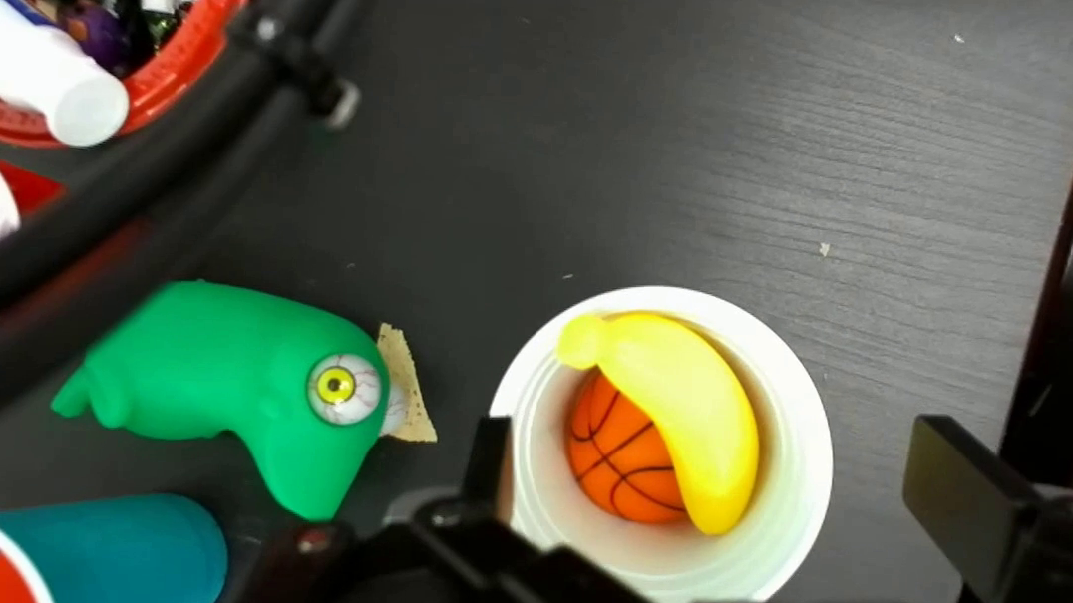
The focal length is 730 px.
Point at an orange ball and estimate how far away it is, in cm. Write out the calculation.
Position in the image: (615, 458)
Opposite edges: (582, 385), (651, 522)
Apparent span = √((651 - 582)² + (522 - 385)²) = 153 px
Actual span ≈ 5.5 cm
Distance = focal length × actual span / apparent span = 730 × 5.5 / 153 = 26.2 cm
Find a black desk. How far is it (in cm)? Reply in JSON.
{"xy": [743, 170], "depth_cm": 32.0}
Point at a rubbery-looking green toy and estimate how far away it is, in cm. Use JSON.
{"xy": [224, 369], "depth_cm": 27.8}
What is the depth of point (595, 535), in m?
0.247
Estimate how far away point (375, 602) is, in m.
0.110
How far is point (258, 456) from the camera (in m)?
0.279
